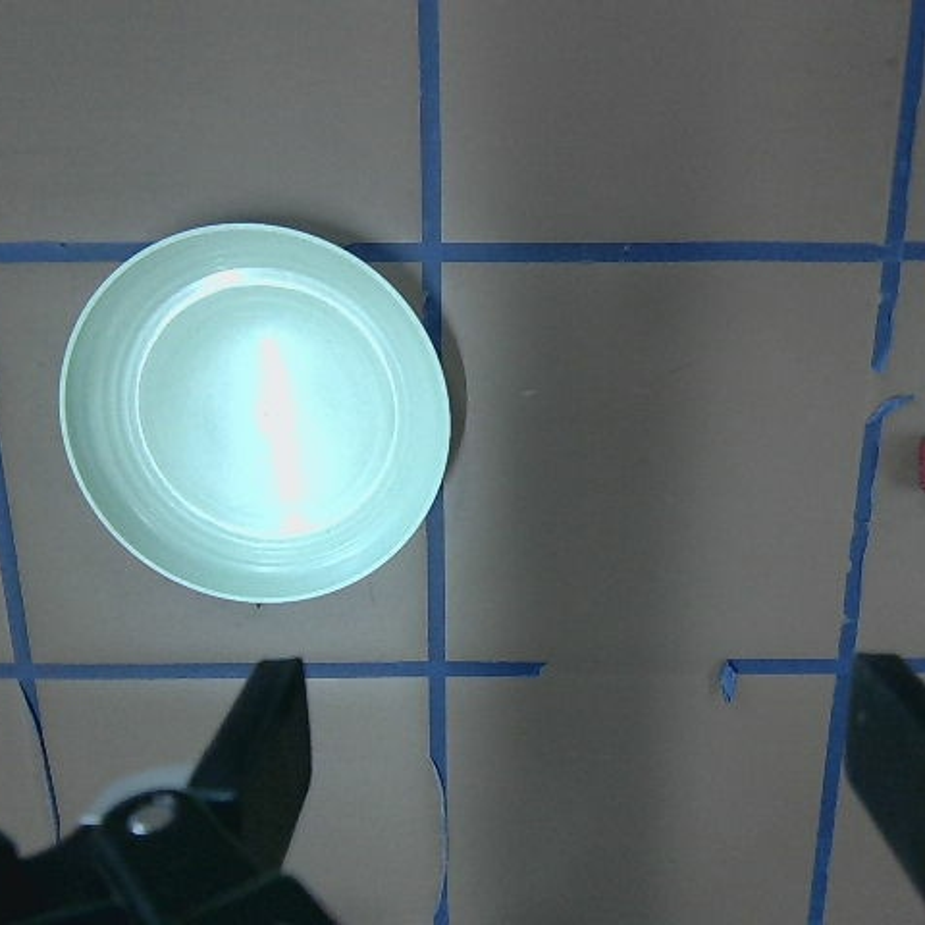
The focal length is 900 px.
The plate at (253, 399), left of the hand or right of it?
left
What advance is still needed to bring the fingertips level with the plate at (253, 399), in mm?
321
